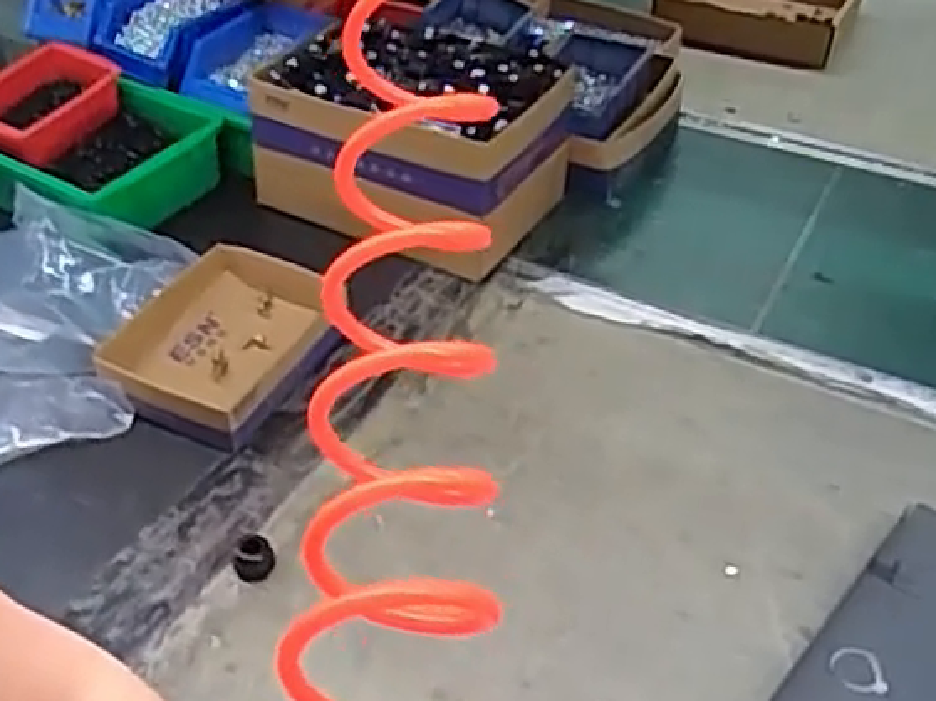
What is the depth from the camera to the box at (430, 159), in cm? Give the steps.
Opposite edges: (251, 138), (571, 138)
Real span across the line of sight ≈ 30.5 cm
Span in pixels = 571 − 251 = 320 px
Focal length ≈ 1100 px
Depth = focal length × real span / span in pixels = 1100 × 30.5 / 320 = 104.8 cm
